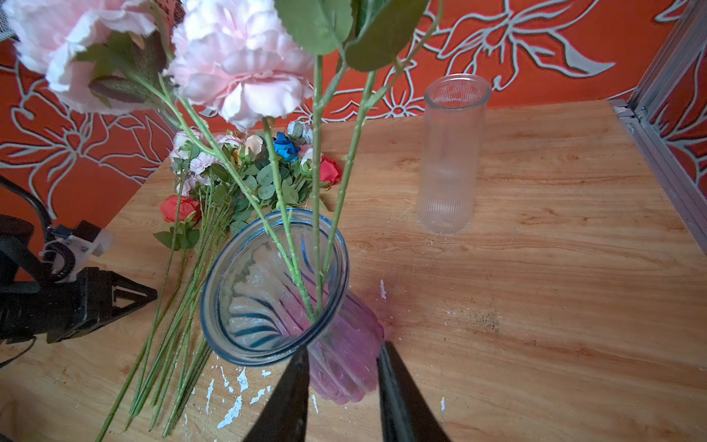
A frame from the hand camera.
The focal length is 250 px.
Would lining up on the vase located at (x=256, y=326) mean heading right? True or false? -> False
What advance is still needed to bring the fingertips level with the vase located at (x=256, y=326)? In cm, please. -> 6.0 centimetres
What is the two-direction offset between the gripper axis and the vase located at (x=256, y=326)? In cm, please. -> 6.0 centimetres left; 5.6 centimetres down
